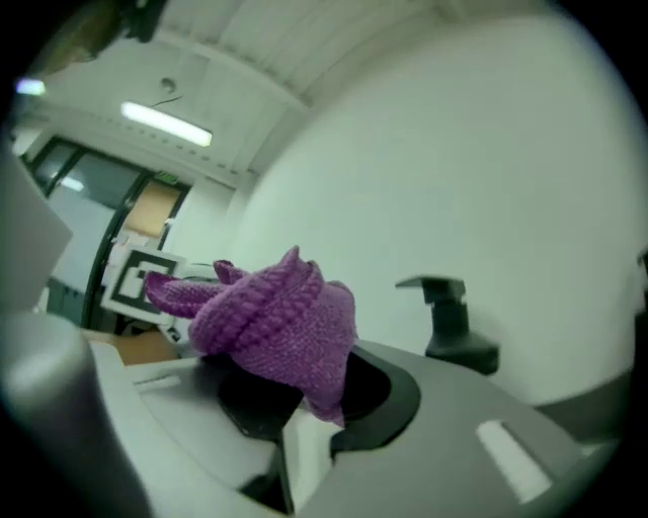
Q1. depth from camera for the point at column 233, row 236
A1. 1.833 metres

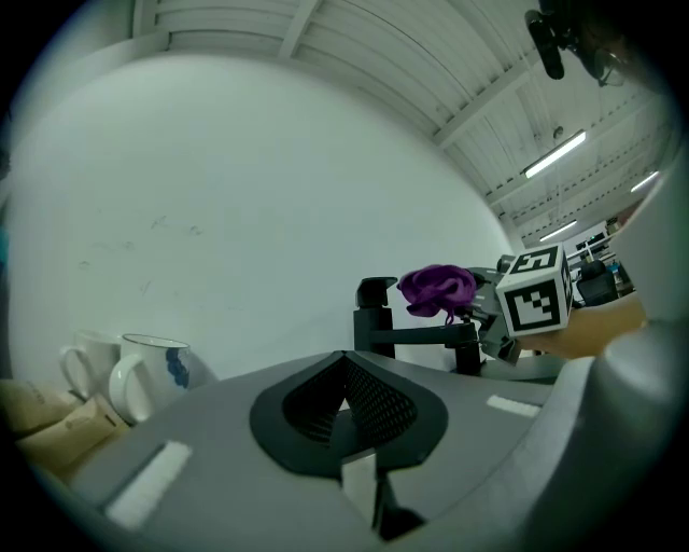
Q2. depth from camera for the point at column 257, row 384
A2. 0.061 metres

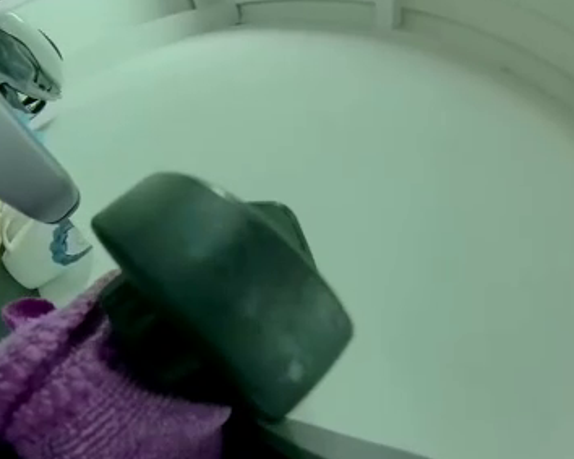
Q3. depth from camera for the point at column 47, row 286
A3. 0.197 metres

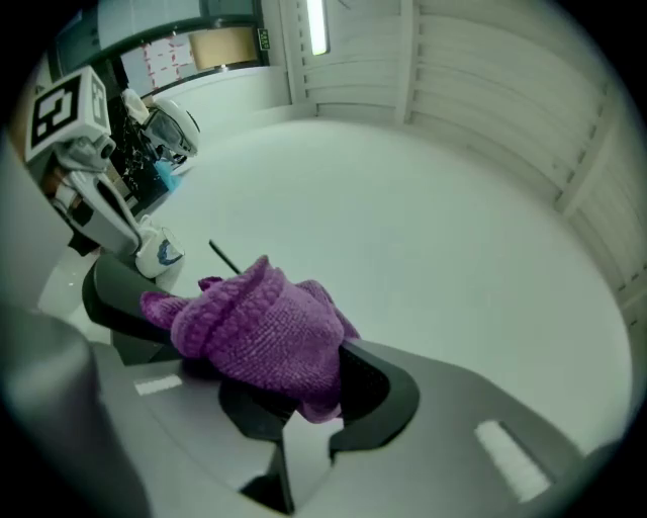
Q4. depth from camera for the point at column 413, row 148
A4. 0.641 metres

